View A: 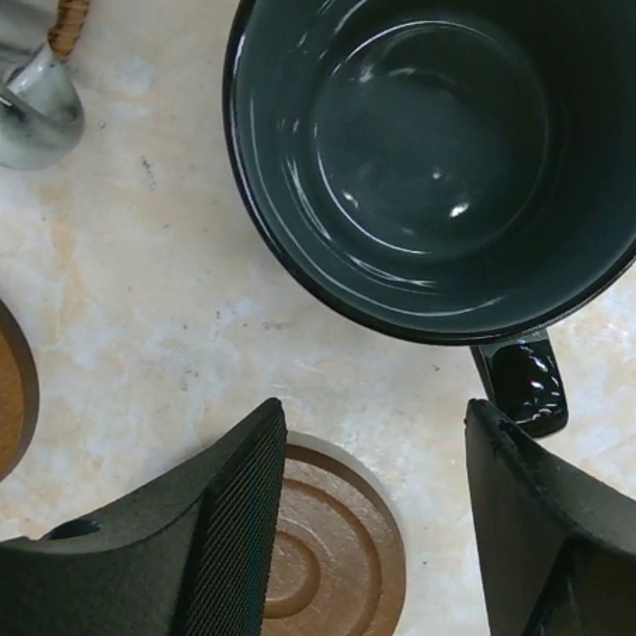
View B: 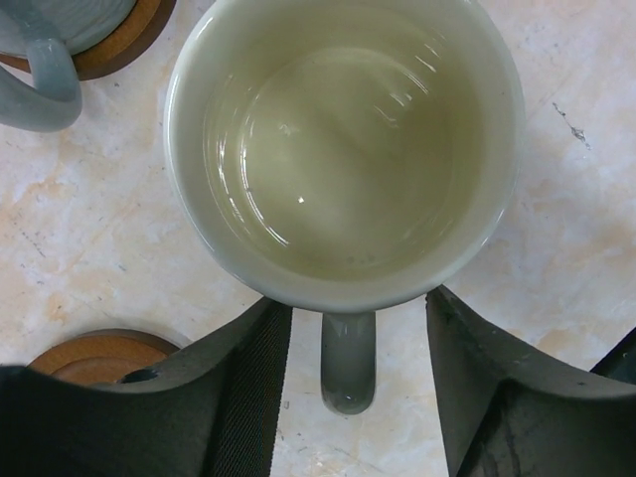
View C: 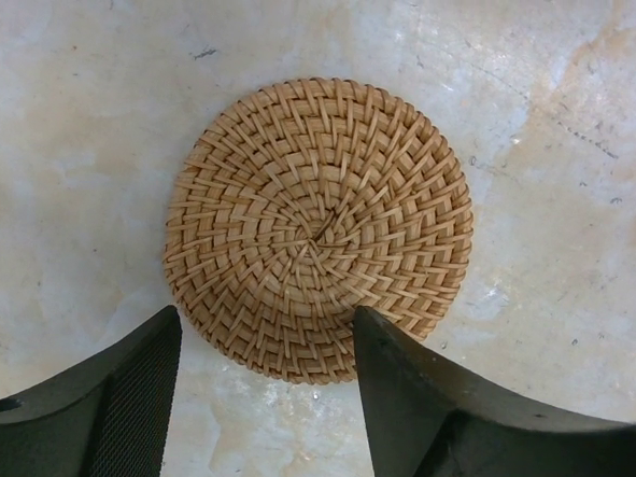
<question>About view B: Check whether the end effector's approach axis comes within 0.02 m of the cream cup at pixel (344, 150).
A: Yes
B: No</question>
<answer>B</answer>
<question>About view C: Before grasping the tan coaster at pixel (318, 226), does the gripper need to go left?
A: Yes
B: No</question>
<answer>B</answer>
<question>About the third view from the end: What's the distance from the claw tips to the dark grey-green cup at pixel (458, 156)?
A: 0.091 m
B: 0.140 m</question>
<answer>A</answer>
